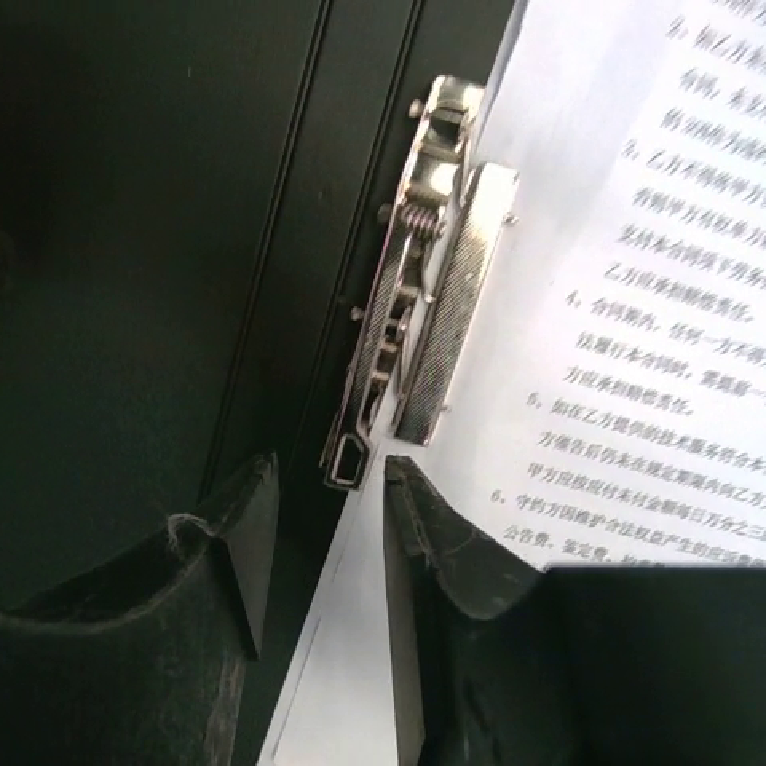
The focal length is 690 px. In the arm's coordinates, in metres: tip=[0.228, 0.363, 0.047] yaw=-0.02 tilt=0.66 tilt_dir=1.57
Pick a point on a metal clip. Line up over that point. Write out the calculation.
Metal clip: at (433, 168)
Going straight down, the gripper lands at: (330, 440)
Gap right in the picture ≈ 0.025 m
Gap up in the picture ≈ 0.066 m
Picture right, in the arm's axes = (cos(yaw), sin(yaw)) = (cos(-0.02), sin(-0.02)) = (1.000, -0.020)
Picture up, in the arm's axes = (-sin(yaw), cos(yaw)) = (0.020, 1.000)
Move = gap right * picture right + gap up * picture up = 0.025 * (1.000, -0.020) + 0.066 * (0.020, 1.000) = (0.026, 0.066) m
New position = tip + move = (0.228, 0.363) + (0.026, 0.066) = (0.254, 0.429) m
Distance to move = sqrt(0.026^2 + 0.066^2) = 0.071 m
Lined up already (within 0.02 m)? 0.071 >= 0.02, so no
